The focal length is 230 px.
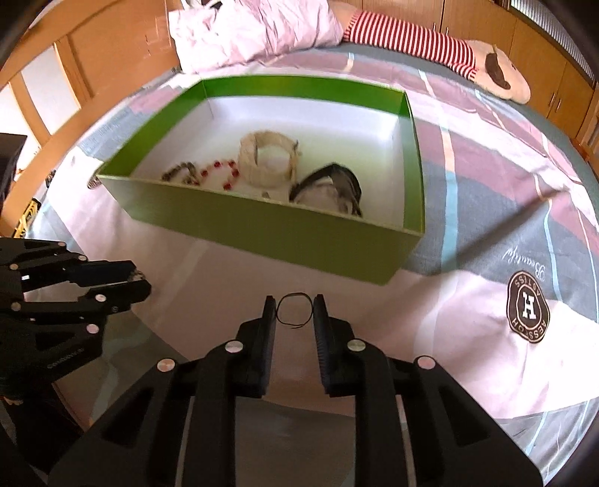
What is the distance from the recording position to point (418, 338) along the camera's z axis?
0.141 m

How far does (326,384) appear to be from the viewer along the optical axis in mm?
67

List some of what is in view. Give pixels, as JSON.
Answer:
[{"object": "thin dark ring", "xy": [295, 309]}]

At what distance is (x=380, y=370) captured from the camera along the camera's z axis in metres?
0.063

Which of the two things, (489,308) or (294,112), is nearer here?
(489,308)

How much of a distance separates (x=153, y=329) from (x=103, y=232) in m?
0.154

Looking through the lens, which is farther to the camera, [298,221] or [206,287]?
[206,287]

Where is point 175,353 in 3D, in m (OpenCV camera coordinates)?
(-0.091, 0.083, 0.144)

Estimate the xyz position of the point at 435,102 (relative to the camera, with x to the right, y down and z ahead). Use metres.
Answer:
(0.284, -0.288, 0.335)

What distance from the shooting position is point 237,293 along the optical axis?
16.8cm

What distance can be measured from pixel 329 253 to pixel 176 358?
0.138 metres

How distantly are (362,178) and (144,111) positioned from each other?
49.6 centimetres

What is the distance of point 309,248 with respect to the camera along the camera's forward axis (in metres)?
0.149

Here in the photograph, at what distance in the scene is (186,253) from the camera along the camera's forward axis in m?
0.188

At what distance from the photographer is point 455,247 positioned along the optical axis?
176 millimetres

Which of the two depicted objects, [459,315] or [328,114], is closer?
[459,315]

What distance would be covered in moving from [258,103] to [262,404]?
0.328 meters

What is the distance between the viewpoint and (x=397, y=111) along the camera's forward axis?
0.723ft
